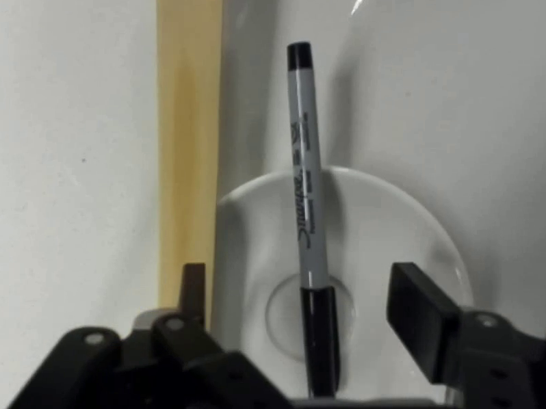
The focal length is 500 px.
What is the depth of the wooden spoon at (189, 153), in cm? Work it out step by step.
Actual size ≈ 2.1 cm
Edge pixels: (159, 153), (217, 153)
Size in the image = 217 − 159 = 58 px
Depth = focal length × actual size ÷ size in the image = 500 × 2.1 ÷ 58 = 18.1 cm
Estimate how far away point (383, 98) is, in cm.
20.5
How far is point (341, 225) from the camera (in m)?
0.201
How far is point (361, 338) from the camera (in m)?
0.205
